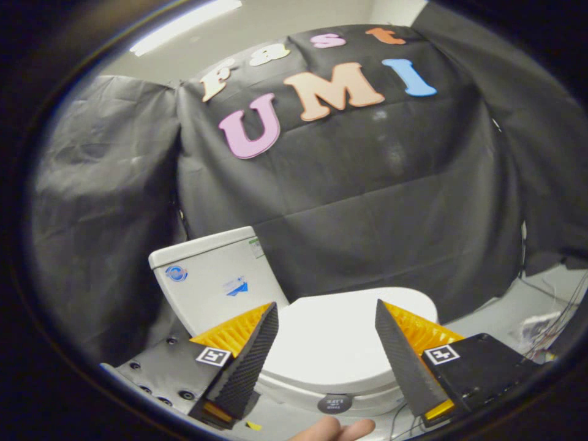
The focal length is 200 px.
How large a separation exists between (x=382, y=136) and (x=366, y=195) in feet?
0.884

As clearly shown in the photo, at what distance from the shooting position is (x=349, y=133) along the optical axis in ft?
2.189

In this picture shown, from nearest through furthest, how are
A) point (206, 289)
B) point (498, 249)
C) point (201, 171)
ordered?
1. point (206, 289)
2. point (498, 249)
3. point (201, 171)

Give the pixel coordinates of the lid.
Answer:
(332,343)

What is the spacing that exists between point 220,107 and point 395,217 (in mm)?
1020

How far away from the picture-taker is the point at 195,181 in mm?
891

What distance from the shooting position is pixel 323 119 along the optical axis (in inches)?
26.81

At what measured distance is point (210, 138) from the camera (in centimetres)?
87.6

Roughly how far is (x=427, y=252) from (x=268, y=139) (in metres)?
0.807

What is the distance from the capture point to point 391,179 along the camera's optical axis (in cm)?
65.3

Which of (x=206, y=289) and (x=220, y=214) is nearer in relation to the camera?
(x=206, y=289)

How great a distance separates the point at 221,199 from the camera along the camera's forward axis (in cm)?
86.7

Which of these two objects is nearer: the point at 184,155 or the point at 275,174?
the point at 275,174

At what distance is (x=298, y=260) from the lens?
778 millimetres

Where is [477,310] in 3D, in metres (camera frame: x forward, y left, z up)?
(0.479, -0.735, -0.433)

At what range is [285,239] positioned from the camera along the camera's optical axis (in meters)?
0.788

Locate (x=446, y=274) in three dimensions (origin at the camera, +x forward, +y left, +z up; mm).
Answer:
(578, -575, -239)

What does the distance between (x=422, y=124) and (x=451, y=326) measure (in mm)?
931
